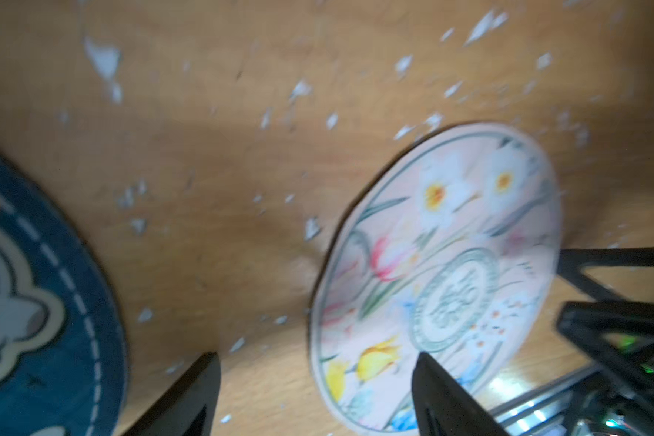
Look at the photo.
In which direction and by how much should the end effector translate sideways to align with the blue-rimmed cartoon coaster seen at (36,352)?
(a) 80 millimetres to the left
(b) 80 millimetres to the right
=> a
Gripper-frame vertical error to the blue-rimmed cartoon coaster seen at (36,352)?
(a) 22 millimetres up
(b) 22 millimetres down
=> a
